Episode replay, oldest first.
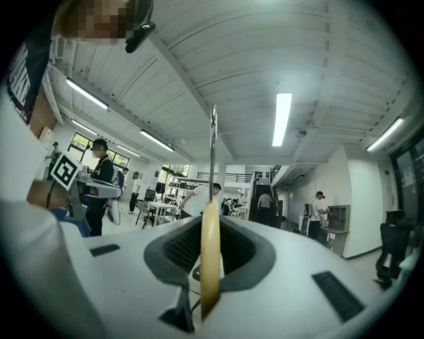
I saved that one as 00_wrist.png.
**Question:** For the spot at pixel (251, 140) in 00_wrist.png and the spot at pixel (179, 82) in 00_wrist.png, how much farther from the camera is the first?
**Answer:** 1.32 metres.

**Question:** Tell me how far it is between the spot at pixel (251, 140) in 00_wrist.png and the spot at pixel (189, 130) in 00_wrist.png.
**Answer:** 1.59 metres.

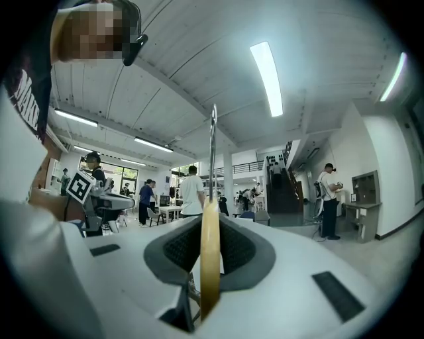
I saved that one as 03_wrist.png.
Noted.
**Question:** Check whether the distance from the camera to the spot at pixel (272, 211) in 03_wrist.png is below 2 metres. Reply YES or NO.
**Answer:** NO.

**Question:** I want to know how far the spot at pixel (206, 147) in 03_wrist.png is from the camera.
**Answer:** 3.46 metres.

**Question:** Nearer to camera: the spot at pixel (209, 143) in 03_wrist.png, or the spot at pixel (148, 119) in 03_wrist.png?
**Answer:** The spot at pixel (148, 119) in 03_wrist.png.

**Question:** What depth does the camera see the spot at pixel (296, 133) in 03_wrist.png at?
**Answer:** 2.14 metres.

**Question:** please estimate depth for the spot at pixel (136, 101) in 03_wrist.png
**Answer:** 1.39 metres.

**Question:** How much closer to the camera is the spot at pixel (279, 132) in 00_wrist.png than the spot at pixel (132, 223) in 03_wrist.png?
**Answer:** 1.18 metres.

